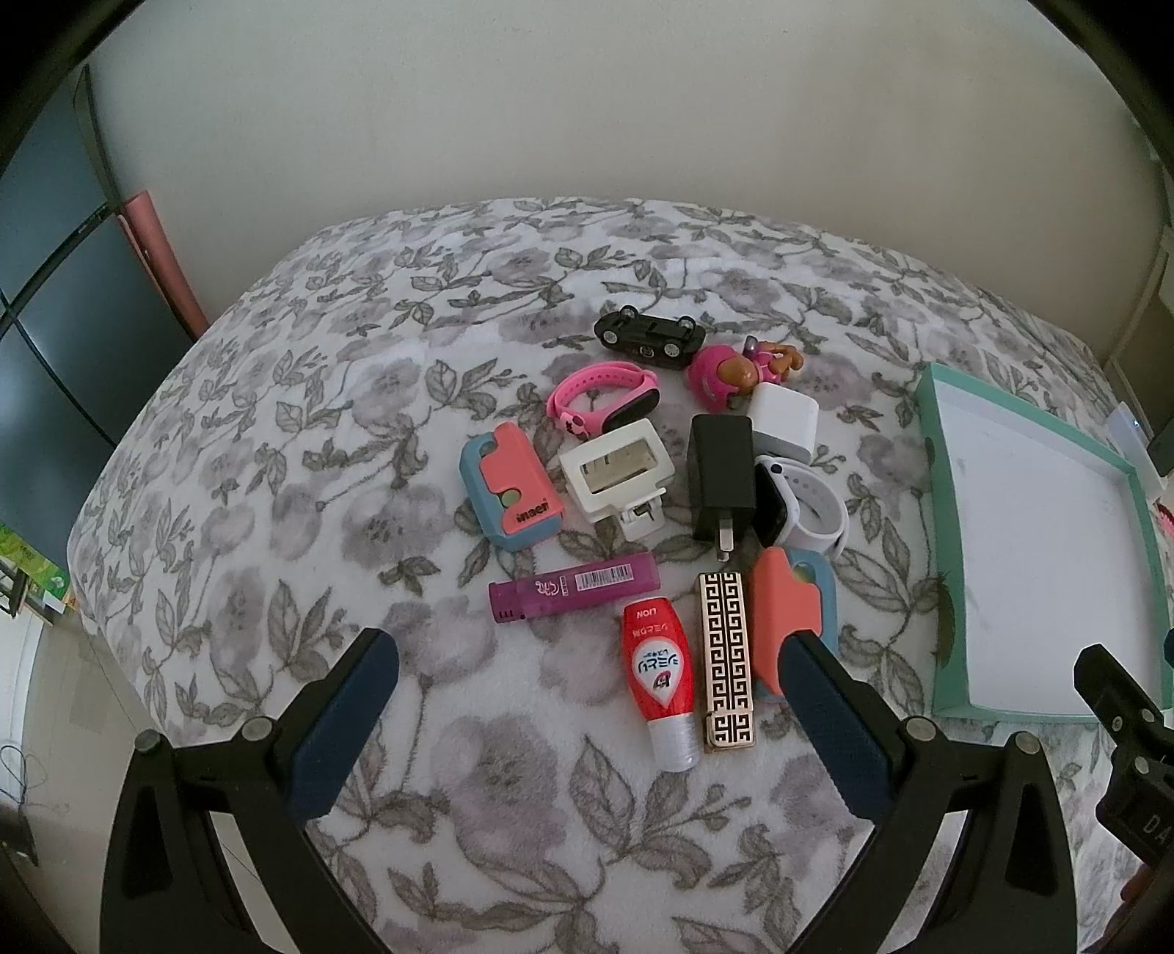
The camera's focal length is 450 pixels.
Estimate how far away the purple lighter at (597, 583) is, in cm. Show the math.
Physical span ≈ 8.1 cm
Endpoints: (491, 605), (658, 571)
Span in the image = √((658 - 491)² + (605 - 571)²) = 170 px
Depth = focal length × physical span / span in the image = 450 × 8.1 / 170 = 21.4 cm
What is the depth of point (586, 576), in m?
0.211
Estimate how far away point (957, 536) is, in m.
0.177
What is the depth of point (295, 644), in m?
0.214
